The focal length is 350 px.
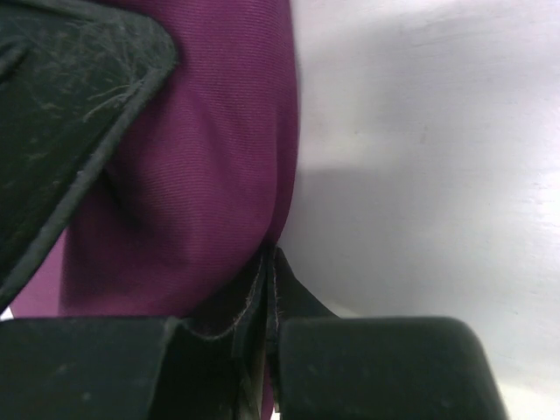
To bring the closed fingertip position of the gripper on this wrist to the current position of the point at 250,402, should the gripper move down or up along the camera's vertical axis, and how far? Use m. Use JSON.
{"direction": "down", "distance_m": 0.021}

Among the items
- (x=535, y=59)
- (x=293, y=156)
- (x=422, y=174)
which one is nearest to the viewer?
(x=535, y=59)

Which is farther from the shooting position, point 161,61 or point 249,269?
point 249,269

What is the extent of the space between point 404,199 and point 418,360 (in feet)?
0.26

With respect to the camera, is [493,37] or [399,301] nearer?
[493,37]

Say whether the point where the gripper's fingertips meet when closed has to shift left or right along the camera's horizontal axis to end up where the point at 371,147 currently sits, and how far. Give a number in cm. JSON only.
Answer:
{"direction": "right", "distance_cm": 3.3}

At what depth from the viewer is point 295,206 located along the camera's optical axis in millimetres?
131

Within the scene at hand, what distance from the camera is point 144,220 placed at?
10.6 centimetres

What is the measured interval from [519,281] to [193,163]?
9.7cm

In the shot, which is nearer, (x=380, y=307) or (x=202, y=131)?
(x=202, y=131)

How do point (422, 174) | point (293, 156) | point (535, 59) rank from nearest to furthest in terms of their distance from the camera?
point (535, 59)
point (422, 174)
point (293, 156)

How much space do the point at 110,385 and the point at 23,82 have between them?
0.06m

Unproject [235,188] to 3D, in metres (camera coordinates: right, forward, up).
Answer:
(-0.014, 0.109, 0.008)

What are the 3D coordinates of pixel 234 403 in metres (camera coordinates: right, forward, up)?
(-0.009, 0.063, -0.035)

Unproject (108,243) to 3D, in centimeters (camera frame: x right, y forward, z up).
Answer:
(-5.7, 11.3, -1.0)

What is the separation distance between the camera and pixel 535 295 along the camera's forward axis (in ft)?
0.31

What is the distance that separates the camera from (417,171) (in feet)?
0.33

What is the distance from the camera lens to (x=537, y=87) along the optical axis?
7.8cm

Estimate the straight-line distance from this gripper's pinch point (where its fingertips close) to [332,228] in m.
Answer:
0.04

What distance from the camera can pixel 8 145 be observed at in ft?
0.21

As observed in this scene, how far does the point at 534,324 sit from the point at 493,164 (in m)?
0.05

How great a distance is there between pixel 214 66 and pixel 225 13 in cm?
1.4

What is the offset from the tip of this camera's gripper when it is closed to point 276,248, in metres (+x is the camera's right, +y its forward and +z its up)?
(0.003, -0.007, 0.004)

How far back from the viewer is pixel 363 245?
0.12 metres

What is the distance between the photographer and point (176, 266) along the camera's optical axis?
11.0cm

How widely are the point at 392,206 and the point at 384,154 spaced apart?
17 millimetres

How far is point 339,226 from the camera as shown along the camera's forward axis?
122 millimetres
